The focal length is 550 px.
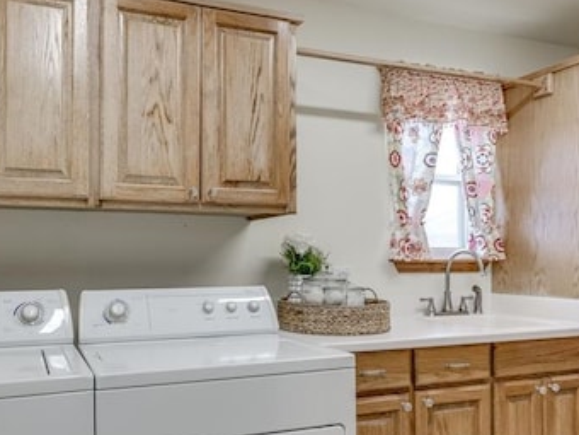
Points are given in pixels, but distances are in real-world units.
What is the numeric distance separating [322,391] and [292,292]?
0.87m

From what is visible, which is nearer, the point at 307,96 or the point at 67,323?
the point at 67,323

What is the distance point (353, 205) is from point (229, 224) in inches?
27.1

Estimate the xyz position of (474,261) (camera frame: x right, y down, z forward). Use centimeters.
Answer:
(99, 25, 312)

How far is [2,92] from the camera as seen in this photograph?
67.1 inches

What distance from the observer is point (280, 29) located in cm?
221

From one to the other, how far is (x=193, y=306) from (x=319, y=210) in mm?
949

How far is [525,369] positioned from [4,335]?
6.80 feet

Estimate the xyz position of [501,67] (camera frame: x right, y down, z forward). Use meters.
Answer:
(1.18, -0.84, 3.35)

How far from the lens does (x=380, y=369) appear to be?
209 centimetres

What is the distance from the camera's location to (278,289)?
2559 millimetres

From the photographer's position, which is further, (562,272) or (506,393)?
(562,272)

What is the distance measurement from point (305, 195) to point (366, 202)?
1.17 feet

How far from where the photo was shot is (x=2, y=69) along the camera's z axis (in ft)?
5.61

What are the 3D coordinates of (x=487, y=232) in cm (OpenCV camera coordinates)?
(104, 9, 309)

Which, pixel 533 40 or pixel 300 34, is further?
pixel 533 40

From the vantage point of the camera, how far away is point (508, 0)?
2.94 m

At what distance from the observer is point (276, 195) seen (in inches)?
84.8

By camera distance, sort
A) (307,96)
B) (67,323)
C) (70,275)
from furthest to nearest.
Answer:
(307,96)
(70,275)
(67,323)

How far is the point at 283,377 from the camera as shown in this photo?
1.51 m

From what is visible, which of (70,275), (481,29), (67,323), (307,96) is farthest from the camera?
(481,29)

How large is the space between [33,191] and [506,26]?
2.71 m

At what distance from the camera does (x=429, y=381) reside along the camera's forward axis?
7.18ft
